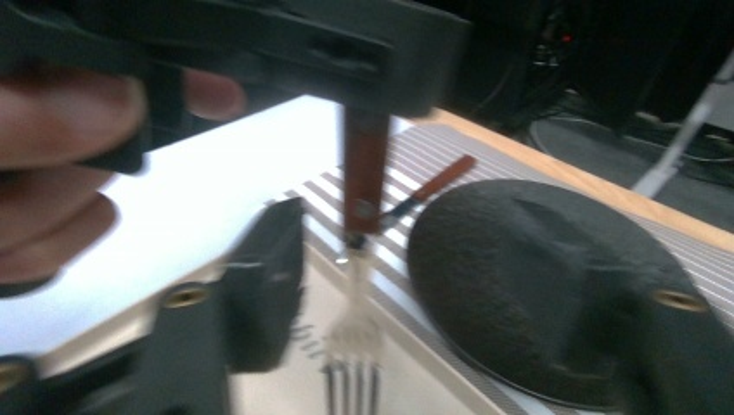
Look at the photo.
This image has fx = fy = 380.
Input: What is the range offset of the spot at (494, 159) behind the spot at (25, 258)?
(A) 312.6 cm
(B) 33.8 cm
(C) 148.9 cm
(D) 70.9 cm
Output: (B)
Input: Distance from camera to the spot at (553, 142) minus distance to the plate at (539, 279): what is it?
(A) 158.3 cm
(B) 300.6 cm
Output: (A)
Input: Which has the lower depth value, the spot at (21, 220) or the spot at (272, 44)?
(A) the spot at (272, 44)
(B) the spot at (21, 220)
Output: (A)
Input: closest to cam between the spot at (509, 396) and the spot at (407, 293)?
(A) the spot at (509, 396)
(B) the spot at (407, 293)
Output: (A)
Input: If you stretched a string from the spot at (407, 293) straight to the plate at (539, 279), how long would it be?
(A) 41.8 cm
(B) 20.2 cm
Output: (B)
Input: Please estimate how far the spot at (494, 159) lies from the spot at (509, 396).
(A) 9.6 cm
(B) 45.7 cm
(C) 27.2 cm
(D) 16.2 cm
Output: (C)
